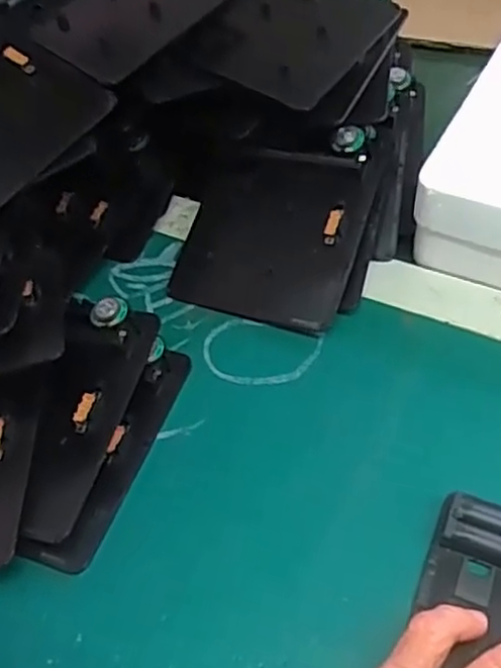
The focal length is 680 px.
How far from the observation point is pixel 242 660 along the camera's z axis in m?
0.293

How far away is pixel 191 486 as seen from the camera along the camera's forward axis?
346 millimetres

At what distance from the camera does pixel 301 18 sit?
428 mm

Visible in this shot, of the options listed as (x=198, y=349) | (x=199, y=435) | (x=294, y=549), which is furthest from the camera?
(x=198, y=349)

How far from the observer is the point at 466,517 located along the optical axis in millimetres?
308

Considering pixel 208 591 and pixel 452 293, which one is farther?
pixel 452 293

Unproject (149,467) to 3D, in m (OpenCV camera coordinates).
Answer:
(-0.052, 0.069, 0.356)

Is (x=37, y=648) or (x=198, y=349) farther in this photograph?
(x=198, y=349)

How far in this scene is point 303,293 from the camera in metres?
0.411

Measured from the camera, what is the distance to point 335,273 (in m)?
0.407

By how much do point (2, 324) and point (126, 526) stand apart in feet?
0.375

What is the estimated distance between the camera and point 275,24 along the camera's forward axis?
0.428 metres

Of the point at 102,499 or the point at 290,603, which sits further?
the point at 102,499

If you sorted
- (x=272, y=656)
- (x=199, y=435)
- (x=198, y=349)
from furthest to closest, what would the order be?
(x=198, y=349) → (x=199, y=435) → (x=272, y=656)

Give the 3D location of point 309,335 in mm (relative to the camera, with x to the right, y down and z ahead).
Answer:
(35, 1, 401)

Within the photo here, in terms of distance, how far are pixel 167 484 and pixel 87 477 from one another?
0.040m

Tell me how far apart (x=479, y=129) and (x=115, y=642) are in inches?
14.07

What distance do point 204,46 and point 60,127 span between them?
0.353 ft

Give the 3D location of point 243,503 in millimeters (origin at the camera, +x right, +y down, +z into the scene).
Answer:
(-3, 84, 338)

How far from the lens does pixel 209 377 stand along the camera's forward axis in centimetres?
38.9

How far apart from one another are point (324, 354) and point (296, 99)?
14.7 cm

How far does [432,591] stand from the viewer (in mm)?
301

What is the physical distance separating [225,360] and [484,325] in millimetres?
154
